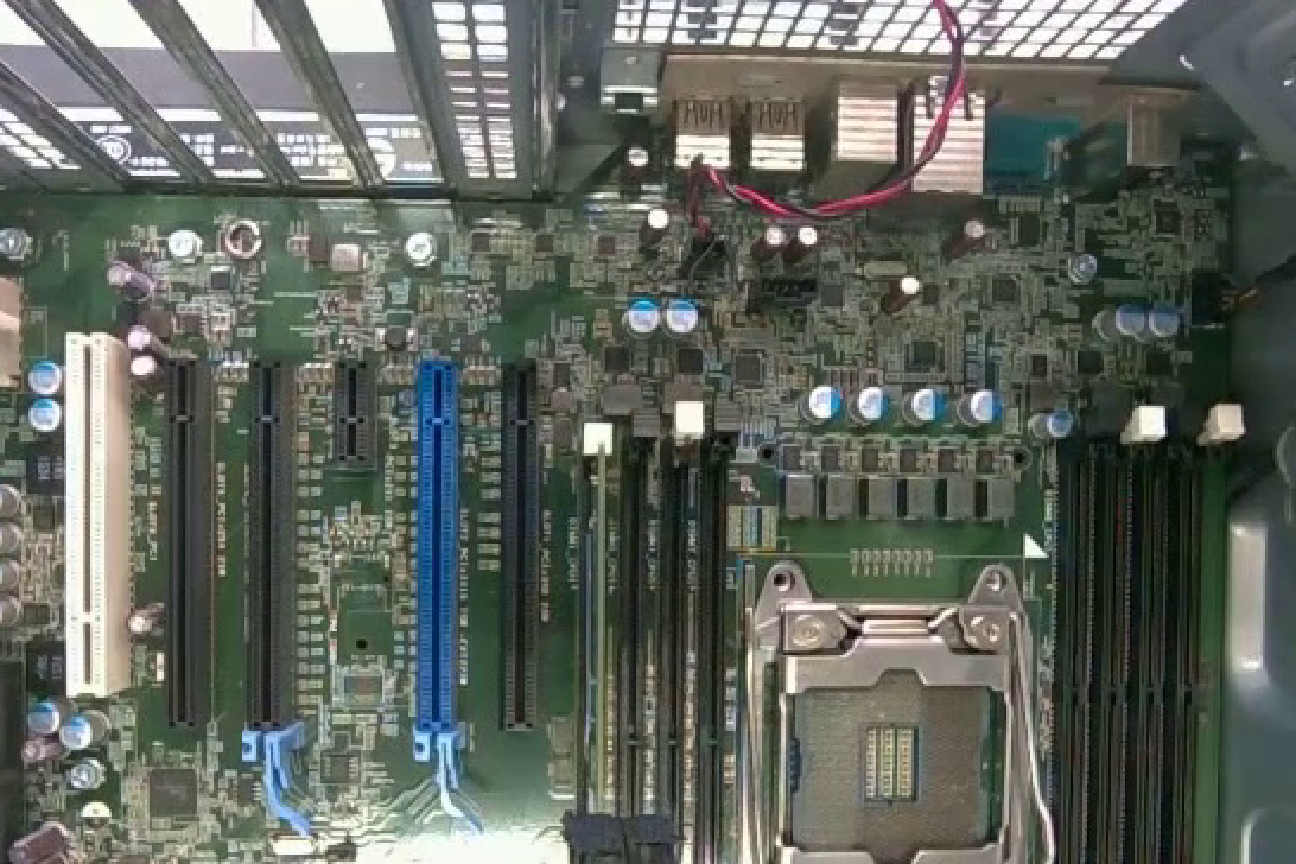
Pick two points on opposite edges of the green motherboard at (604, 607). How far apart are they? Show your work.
Physical size ≈ 27.7 cm
Endpoints: (128, 619), (1215, 593)
Apparent size = √((1215 − 128)² + (619 − 593)²) = 1087 px
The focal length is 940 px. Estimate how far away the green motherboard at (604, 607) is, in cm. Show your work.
Distance = focal length × physical size / apparent size = 940 × 27.7 / 1087 = 24.0 cm
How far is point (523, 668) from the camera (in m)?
0.232
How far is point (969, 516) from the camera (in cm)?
23.7
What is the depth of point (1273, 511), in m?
0.236
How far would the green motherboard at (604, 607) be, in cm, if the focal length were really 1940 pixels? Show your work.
Distance = focal length × physical size / apparent size = 1940 × 27.7 / 1087 = 49.4 cm
